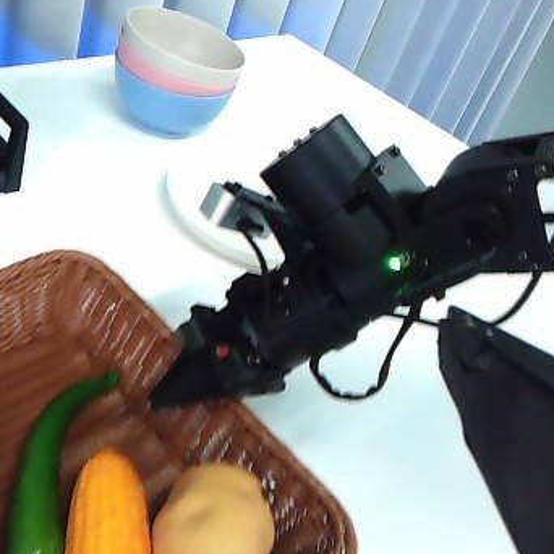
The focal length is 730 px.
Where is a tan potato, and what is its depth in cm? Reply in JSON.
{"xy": [216, 525], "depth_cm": 39.0}
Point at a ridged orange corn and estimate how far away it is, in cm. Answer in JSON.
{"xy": [107, 532], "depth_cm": 39.1}
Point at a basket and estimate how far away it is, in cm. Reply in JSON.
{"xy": [49, 321], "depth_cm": 56.2}
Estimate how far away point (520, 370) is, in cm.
10.6
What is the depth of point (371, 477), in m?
0.552
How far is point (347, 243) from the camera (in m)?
0.396
